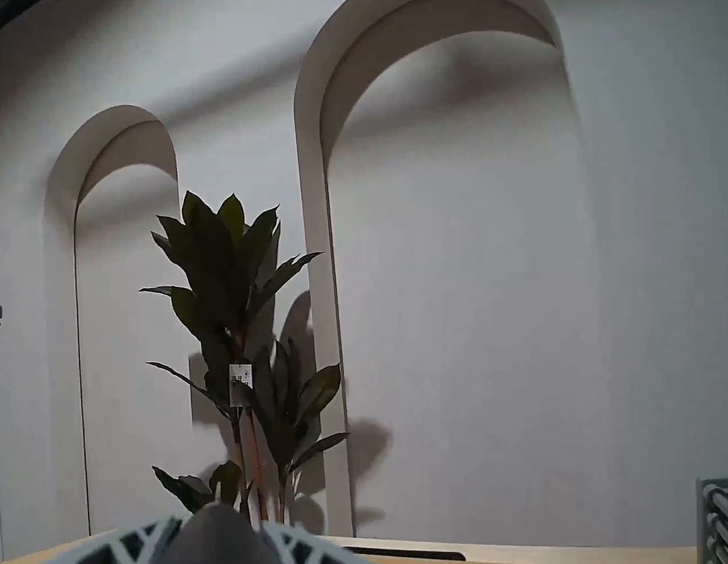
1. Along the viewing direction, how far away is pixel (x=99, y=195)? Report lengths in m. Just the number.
2.38
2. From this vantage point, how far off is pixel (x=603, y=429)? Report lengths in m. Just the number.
1.55
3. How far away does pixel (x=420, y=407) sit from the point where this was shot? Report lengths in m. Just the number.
1.74
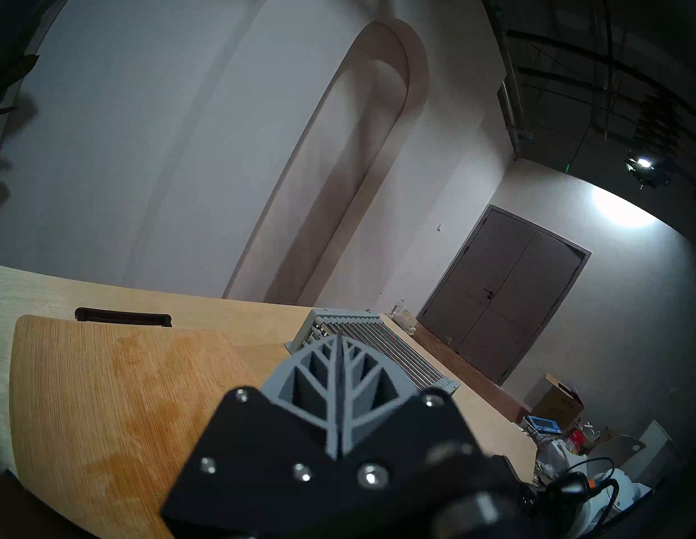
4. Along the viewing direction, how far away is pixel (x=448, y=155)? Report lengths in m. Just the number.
2.41
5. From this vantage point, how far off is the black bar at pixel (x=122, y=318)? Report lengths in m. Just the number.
0.30
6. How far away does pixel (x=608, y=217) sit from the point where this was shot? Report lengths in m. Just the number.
3.15
